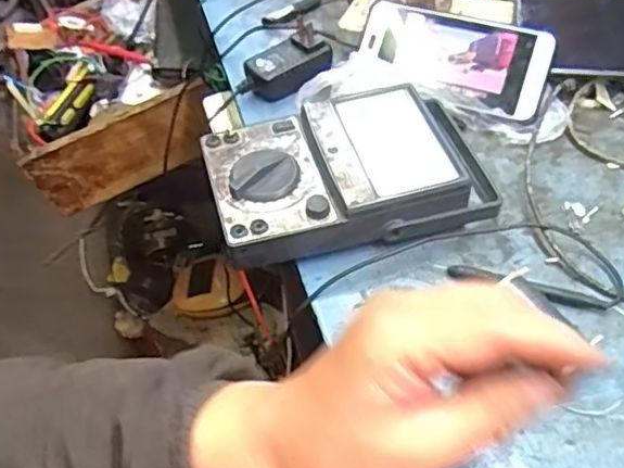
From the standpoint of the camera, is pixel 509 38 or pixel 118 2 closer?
pixel 509 38

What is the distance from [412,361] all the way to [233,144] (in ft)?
0.874

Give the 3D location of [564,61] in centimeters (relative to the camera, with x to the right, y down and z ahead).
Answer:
(20.4, -13.9, 52.3)

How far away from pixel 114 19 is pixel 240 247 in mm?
606

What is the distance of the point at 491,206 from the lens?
1.479 ft

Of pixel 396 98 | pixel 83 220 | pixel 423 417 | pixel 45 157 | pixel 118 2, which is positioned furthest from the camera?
pixel 83 220

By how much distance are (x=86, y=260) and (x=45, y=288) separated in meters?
0.114

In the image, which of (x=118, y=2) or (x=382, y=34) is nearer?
(x=382, y=34)

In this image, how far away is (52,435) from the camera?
12.74 inches

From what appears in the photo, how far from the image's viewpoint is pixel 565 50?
0.530m

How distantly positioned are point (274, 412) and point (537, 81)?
1.159ft

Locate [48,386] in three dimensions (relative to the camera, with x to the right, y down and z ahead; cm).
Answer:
(-13.8, 8.0, 35.2)

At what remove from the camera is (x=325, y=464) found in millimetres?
274

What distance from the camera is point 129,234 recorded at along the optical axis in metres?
1.584

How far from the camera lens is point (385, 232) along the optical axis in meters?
0.440

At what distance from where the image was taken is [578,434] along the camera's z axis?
35.6 centimetres

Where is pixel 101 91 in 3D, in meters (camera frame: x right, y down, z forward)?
(-0.266, -0.180, 0.853)

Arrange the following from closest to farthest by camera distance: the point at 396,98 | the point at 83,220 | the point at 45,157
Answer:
the point at 396,98 < the point at 45,157 < the point at 83,220

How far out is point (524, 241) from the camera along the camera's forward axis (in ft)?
1.469

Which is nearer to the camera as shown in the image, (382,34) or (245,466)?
(245,466)

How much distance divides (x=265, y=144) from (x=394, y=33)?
6.53 inches

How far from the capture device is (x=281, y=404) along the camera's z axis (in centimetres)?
29.2

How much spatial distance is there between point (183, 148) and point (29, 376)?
0.494 metres
